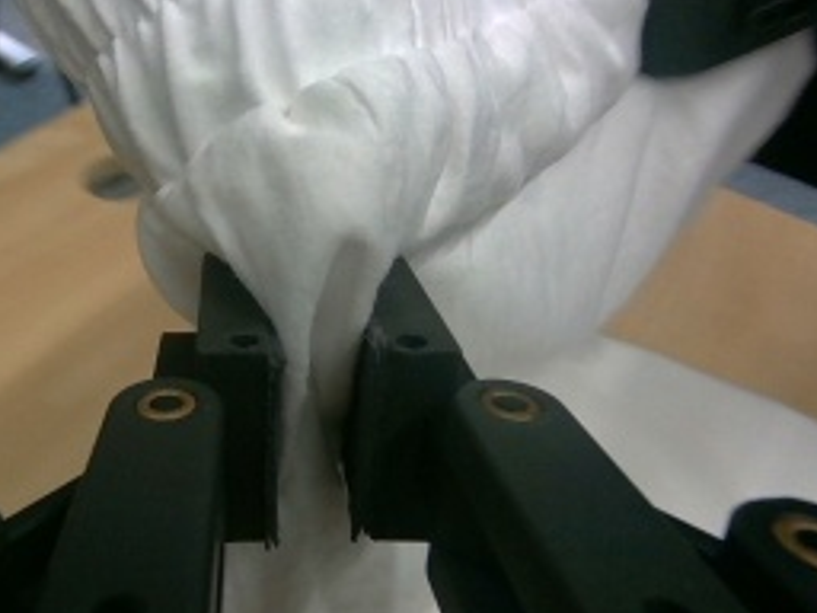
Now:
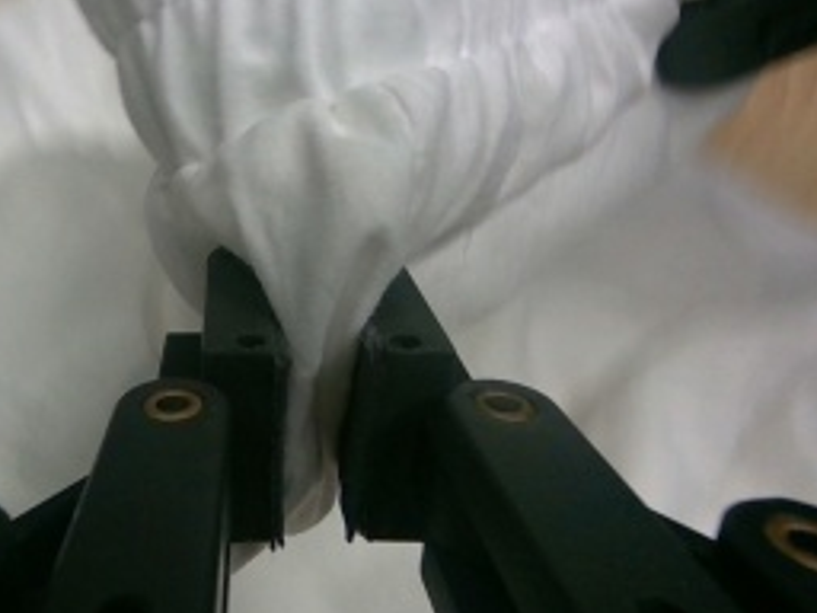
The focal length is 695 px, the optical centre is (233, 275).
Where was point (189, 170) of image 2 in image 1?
moved
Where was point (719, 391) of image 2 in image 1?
hidden
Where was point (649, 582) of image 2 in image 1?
on the gripper
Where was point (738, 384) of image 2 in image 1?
hidden
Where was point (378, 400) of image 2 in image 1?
on the gripper
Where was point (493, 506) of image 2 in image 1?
on the gripper
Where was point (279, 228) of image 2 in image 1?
moved
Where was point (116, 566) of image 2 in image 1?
on the gripper
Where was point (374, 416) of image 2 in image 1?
on the gripper
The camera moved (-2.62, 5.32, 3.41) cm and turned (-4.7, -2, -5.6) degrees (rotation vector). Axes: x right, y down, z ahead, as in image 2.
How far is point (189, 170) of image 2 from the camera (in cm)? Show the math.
Match in image 1: it moved, so can't triangulate
Depth by eye: about 10.5 cm
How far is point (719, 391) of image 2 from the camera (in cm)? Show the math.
Match in image 1: hidden, so can't triangulate
Depth by eye: about 26.2 cm
